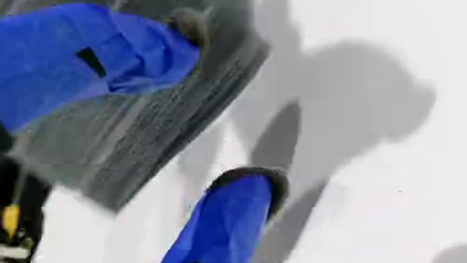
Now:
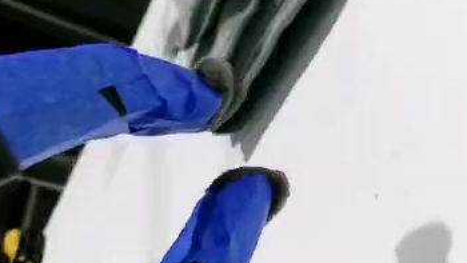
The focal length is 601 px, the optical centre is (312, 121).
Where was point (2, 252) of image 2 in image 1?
[1, 228]
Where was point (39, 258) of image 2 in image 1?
[38, 235]
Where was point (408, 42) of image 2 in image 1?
[433, 49]
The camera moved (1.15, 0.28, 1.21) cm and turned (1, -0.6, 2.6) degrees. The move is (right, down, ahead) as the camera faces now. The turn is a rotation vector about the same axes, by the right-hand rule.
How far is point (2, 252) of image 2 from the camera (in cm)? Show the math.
Match in image 1: (1, 228)
Lens distortion: small
Without the rotation = (1, 228) rotated by (-1, 0.6, -2.6) degrees = (13, 252)
Shift in x = 13 - 2 = 11 px
Pixels from centre = 13 - 312 = -299 px
Depth = (focal length * move right - pixels from centre * move ahead) / shift = (601 * 1.15 - (-299) * 1.21) / 11 = (691.15 - (-361.79)) / 11 = 1052.94 / 11 = 95.7 cm
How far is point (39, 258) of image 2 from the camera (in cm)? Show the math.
Match in image 1: (38, 235)
Lens distortion: small
Without the rotation = (38, 235) rotated by (-1, 0.6, -2.6) degrees = (50, 258)
Shift in x = 50 - 39 = 11 px
Pixels from centre = 50 - 312 = -262 px
Depth = (focal length * move right - pixels from centre * move ahead) / shift = (601 * 1.15 - (-262) * 1.21) / 11 = (691.15 - (-317.02)) / 11 = 1008.17 / 11 = 91.7 cm
